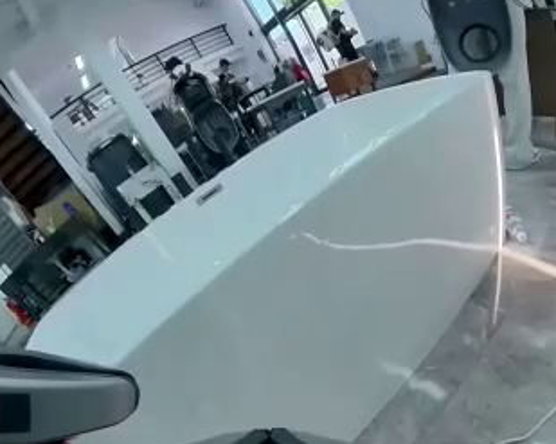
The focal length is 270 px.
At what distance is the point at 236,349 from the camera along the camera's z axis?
0.311 meters

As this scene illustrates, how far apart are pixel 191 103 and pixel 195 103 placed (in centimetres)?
3.1

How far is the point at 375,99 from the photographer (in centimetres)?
104.1

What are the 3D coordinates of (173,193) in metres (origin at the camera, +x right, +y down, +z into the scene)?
(-0.972, -0.298, 2.539)

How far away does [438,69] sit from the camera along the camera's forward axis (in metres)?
4.429

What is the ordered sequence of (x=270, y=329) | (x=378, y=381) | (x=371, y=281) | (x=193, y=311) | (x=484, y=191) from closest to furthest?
(x=193, y=311), (x=270, y=329), (x=371, y=281), (x=378, y=381), (x=484, y=191)

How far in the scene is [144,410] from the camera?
0.250 meters

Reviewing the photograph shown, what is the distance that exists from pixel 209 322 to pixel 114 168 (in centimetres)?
309.4

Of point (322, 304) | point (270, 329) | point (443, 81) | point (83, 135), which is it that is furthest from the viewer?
point (83, 135)

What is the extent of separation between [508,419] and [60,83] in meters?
5.200

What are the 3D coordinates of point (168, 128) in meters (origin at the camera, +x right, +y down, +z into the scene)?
(-1.173, -1.061, 2.939)

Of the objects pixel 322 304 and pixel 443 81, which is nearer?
pixel 322 304

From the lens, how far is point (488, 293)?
2.224 ft

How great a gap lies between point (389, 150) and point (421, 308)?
0.356 metres

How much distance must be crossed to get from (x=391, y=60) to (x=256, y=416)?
5.950 m

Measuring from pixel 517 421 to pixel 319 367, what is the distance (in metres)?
0.475

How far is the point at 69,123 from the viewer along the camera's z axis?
325.5 centimetres

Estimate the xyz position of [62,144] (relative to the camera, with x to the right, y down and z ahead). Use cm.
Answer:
(-272.3, -115.6, 307.1)

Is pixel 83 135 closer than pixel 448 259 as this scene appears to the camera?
No

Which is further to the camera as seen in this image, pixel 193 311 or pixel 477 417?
pixel 477 417

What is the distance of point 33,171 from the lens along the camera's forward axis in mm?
3068

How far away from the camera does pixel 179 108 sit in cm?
242.8

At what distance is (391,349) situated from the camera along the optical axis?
1.653ft
